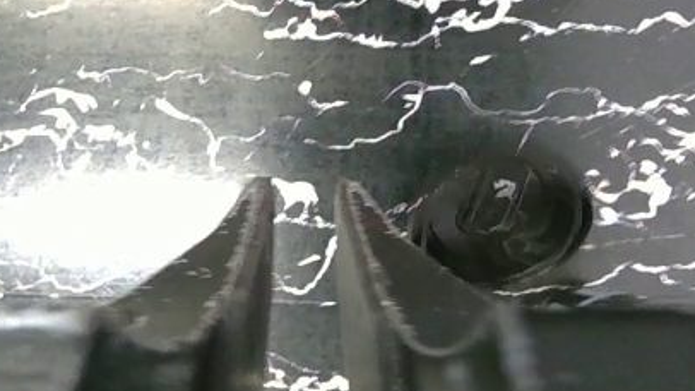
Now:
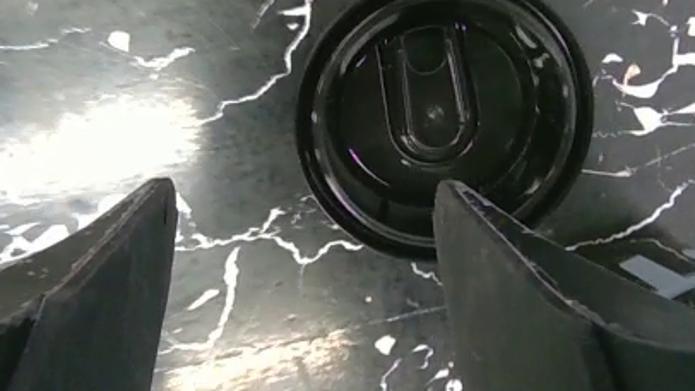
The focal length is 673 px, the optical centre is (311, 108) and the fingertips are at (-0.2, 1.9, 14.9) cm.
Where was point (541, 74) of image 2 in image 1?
[549, 170]
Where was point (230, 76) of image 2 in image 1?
[363, 125]
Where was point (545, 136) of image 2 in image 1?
[563, 213]
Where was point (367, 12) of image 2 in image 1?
[454, 108]
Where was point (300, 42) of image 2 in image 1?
[410, 115]
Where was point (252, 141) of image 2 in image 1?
[366, 167]
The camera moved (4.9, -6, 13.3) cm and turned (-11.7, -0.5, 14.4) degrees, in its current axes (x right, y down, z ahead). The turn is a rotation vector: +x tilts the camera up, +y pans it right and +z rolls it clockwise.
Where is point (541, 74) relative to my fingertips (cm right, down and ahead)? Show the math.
Match in image 1: (549, 170)
Lens distortion: small
Corrected for the turn = (549, 170) rotated by (11.7, 0.5, -14.4) degrees = (549, -30)
Parallax in y = -30 - 74 = -104 px
Pixels from centre = -30 - 108 = -138 px
Depth = (focal length × move down - pixels from centre × move ahead) / parallax = (673 × (-6) - (-138) × 13.3) / (-104) = (-4038 - (-1835.4)) / (-104) = -2202.6 / (-104) = 21.2 cm
Right of the camera = (x - centre x) × depth / focal length = (541 - 311) × 21.2 / 673 = 7.2 cm
Down from the camera = (y - centre y) × depth / focal length = (74 - 108) × 21.2 / 673 = -1.1 cm
Offset = (right, down, depth) - fingertips = (7.2, -1.1, 21.2) - (-0.2, 1.9, 14.9) = (7.4, -3.0, 6.3) cm
Would the fingertips close on that exact spot? no
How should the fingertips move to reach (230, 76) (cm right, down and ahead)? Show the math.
Match in image 1: (363, 125)
Lens distortion: small
Corrected for the turn = (363, 125) rotated by (11.7, 0.5, -14.4) degrees = (355, -27)
Parallax in x = 355 - 230 = 125 px
Pixels from centre = 355 - 311 = 44 px
Depth = (focal length × move right - pixels from centre × move ahead) / parallax = (673 × 4.9 - 44 × 13.3) / 125 = (3297.7 - 585.2) / 125 = 2712.5 / 125 = 21.7 cm
Right of the camera = (x - centre x) × depth / focal length = (230 - 311) × 21.7 / 673 = -2.6 cm
Down from the camera = (y - centre y) × depth / focal length = (76 - 108) × 21.7 / 673 = -1.0 cm
Offset = (right, down, depth) - fingertips = (-2.6, -1.0, 21.7) - (-0.2, 1.9, 14.9) = (-2.4, -2.9, 6.8) cm
Would the fingertips close on that exact spot? no
